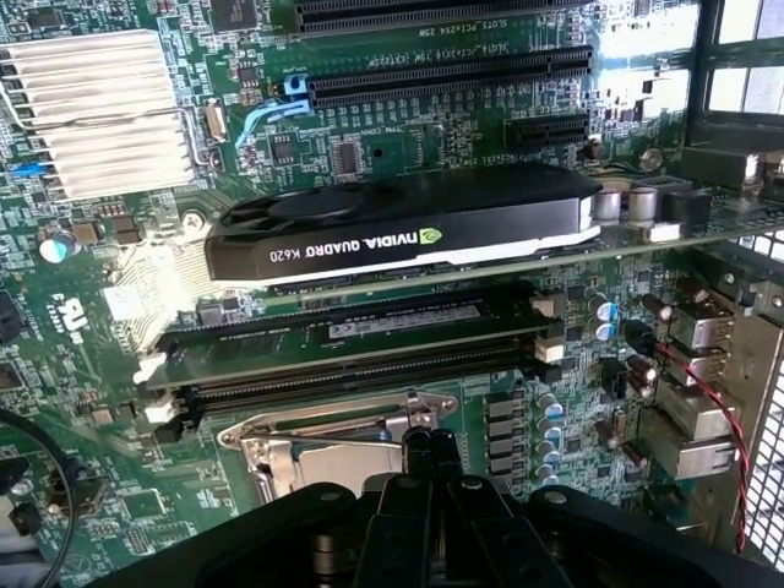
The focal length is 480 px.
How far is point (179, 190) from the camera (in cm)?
16.0
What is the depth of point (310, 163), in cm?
16.1
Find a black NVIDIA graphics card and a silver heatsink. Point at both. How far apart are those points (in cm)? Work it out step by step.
Black NVIDIA graphics card: at (458, 217), depth ~ 10.2 cm
Silver heatsink: at (93, 94), depth ~ 13.8 cm
Gap across the image ~ 10.9 cm
Depth gap = 13.8 - 10.2 = 3.6 cm
Straight-line distance = sqrt(gap across the image**2 + depth gap**2) = sqrt(10.9**2 + 3.6**2) = 11.5 cm
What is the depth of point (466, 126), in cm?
16.2
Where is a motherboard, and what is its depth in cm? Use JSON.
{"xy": [153, 115], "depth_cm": 14.2}
